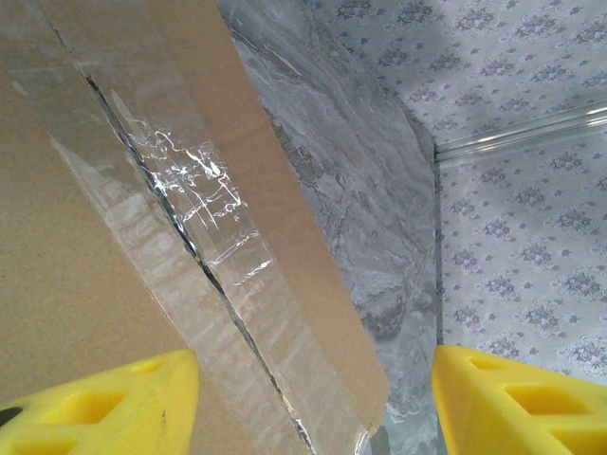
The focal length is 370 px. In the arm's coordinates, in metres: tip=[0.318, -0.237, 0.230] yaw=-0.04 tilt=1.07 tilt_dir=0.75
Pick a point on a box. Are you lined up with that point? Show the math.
Box: at (161, 232)
Where the gripper would land if lowered straight down: (199, 355)
Offset right in the picture ≈ -0.017 m
Offset up in the picture ≈ 0.038 m
Picture right, in the arm's axes = (cos(yaw), sin(yaw)) = (cos(-0.04), sin(-0.04)) = (0.999, -0.040)
Picture up, in the arm's axes = (-sin(yaw), cos(yaw)) = (0.040, 0.999)
Move = offset right × picture right + offset up × picture up = -0.017 × (0.999, -0.040) + 0.038 × (0.040, 0.999) = (-0.015, 0.039) m
Goal = tip + move = (0.318, -0.237) + (-0.015, 0.039) = (0.303, -0.198) m
Length of the move = √((-0.015)² + 0.039²) = 0.042 m
Lined up (within 0.02 m)? 0.042 ≥ 0.02, so no
